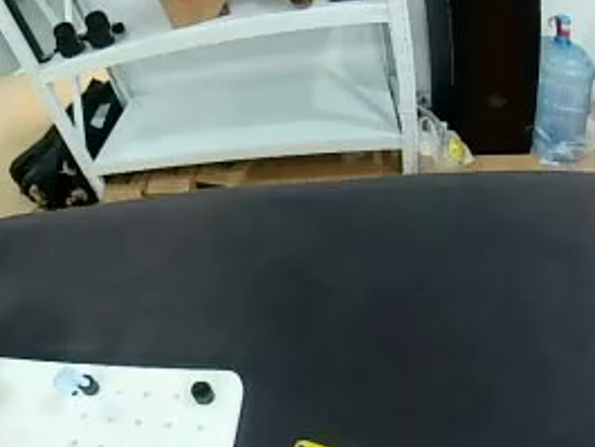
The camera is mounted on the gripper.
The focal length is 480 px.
the spot at column 418, row 290 camera distance: 318 mm
camera range to the spot at column 290, row 407: 266 mm
camera range to the spot at column 124, row 171: 1630 mm
depth to the spot at column 23, row 93: 2757 mm
lens-to-spot at column 131, row 412 distance: 265 mm
viewer distance to the spot at column 191, row 311: 326 mm
the spot at column 191, row 311 to the spot at column 337, row 90 straight line: 1494 mm
the spot at column 418, row 290 distance from the spot at column 131, row 412: 206 mm
